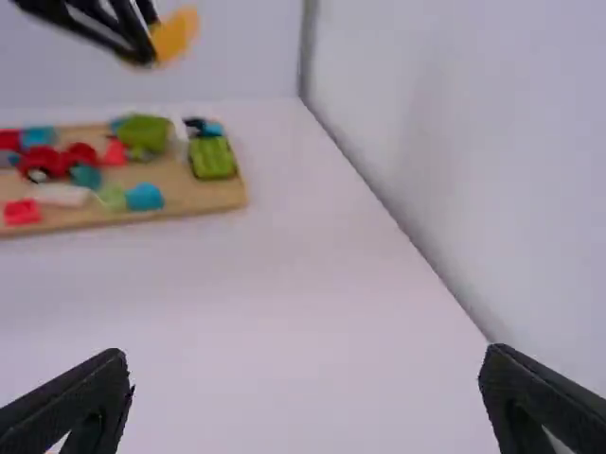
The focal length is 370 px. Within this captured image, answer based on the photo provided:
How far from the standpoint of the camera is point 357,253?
1.541 feet

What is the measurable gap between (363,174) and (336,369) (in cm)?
38.0

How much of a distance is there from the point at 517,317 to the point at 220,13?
27.53 inches

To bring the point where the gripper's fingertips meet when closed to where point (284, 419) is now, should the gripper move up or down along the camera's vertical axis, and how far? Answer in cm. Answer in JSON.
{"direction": "down", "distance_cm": 12.2}

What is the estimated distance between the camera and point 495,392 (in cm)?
8.8

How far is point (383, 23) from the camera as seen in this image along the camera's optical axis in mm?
532

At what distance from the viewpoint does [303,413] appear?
1.025ft

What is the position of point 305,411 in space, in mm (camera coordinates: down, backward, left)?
(153, -314, -1)

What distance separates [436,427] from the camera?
1.036 feet

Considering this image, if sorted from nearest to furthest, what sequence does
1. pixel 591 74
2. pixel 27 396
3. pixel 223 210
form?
pixel 27 396, pixel 591 74, pixel 223 210

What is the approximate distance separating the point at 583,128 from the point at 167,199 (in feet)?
1.527

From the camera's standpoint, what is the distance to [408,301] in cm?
41.9

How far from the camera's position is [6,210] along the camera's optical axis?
0.428 m

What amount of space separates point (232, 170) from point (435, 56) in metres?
0.312

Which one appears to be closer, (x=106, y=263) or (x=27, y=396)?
(x=27, y=396)

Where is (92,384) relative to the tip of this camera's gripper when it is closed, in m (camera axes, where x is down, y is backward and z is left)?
(-0.002, 0.016, 0.046)

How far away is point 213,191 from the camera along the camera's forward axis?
0.531 m

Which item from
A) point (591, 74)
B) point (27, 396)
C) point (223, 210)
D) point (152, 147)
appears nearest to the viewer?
point (27, 396)

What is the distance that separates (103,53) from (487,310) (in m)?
0.752

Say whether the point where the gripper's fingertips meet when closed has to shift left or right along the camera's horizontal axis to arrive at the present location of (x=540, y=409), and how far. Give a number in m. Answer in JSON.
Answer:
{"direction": "right", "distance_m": 0.045}

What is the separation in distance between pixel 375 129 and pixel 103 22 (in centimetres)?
41.3

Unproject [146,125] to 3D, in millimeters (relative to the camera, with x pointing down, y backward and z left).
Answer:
(-169, -586, 251)

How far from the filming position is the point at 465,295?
442mm

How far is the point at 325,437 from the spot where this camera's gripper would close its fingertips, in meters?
0.245

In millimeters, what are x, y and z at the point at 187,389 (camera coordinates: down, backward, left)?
(136, -318, 101)

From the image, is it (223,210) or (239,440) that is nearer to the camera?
(239,440)

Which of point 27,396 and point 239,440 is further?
point 239,440
